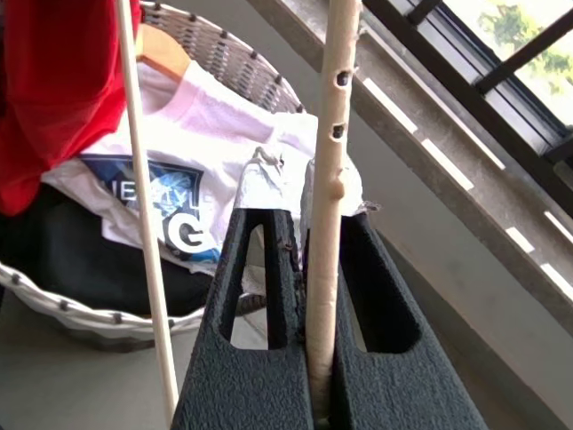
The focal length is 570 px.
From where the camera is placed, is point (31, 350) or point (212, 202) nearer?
point (212, 202)

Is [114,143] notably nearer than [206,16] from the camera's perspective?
Yes

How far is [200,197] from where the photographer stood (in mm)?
560

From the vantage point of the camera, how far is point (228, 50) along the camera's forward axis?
64.4cm

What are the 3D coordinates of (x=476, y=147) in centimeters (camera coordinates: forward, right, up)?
(83.3, 26.7, 9.7)

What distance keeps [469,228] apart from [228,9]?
0.465m

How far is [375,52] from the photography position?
0.816 metres

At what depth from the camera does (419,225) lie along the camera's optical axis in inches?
34.90

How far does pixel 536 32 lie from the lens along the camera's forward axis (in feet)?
2.494

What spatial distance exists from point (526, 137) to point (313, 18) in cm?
32.8

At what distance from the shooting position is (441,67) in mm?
785

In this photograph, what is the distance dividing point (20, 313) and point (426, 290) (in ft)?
2.059

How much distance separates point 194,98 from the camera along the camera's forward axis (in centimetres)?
59.0

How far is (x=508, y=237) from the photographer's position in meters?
0.798

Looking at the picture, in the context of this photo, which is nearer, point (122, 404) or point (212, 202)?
point (212, 202)

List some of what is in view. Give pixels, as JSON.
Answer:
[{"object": "cream wire hanger", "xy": [333, 97]}, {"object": "garment", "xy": [29, 34]}]

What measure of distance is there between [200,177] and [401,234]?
45.5cm

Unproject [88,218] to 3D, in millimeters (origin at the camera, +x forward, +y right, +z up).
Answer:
(521, -182, -4)
